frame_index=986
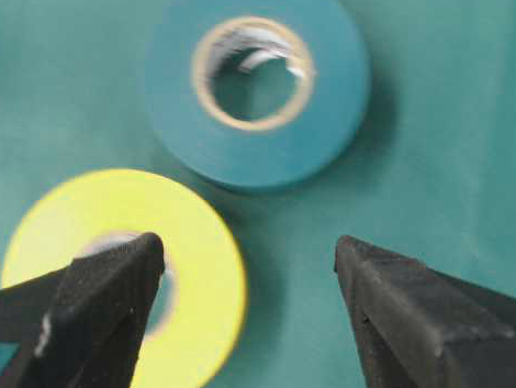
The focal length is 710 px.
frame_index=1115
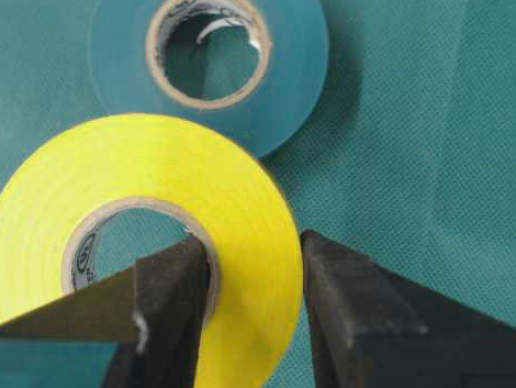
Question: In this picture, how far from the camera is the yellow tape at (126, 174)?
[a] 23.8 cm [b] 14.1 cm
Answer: b

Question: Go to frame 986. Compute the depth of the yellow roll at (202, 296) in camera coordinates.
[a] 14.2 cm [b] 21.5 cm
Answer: b

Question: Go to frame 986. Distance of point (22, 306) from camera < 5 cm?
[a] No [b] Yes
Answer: a

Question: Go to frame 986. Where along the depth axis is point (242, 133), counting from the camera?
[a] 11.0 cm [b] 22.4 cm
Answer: b

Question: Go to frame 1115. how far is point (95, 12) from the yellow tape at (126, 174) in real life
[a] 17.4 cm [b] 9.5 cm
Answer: b

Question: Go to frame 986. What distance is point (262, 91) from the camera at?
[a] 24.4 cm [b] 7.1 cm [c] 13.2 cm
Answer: a

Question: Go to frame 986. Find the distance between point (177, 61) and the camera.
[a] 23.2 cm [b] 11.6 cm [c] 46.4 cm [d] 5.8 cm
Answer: a

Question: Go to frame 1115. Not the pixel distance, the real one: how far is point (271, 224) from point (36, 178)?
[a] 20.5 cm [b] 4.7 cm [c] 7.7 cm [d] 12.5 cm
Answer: b

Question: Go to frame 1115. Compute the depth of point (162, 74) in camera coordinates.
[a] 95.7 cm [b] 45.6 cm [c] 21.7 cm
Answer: c

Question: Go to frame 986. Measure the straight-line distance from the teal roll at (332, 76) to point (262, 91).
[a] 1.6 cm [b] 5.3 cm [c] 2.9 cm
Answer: c

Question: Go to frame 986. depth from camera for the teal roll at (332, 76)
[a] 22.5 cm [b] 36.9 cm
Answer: a

